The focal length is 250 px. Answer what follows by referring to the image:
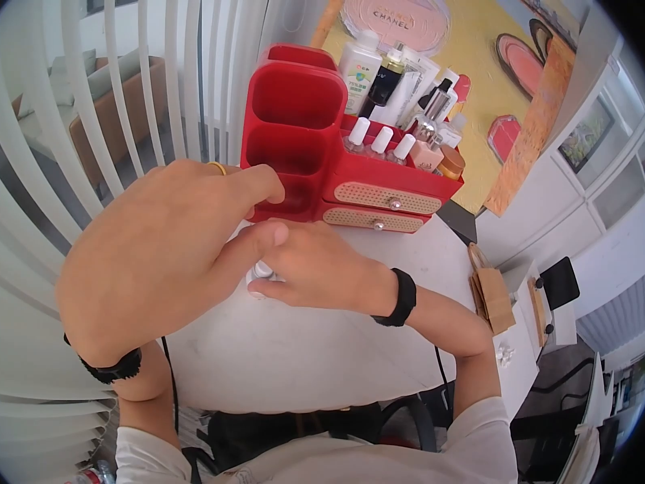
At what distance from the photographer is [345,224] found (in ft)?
1.396

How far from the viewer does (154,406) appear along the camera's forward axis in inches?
6.98

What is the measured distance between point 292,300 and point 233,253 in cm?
13.3

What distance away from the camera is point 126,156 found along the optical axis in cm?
38.9

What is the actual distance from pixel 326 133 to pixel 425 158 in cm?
14.7

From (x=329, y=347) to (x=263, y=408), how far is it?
0.443 ft

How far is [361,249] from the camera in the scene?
445mm

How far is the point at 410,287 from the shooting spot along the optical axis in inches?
9.88

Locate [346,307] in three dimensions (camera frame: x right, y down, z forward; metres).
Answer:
(0.023, 0.061, 0.228)

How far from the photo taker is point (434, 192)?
36.8cm

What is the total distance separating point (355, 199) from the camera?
0.370 metres

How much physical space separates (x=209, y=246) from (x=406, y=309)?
210 millimetres

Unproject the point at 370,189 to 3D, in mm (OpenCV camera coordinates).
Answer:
(71, -76, 354)

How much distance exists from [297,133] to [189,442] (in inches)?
43.20

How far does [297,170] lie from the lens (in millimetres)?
401

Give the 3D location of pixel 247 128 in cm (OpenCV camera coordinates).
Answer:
(-9.6, -14.9, 29.0)

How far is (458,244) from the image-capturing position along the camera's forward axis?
54.6 cm
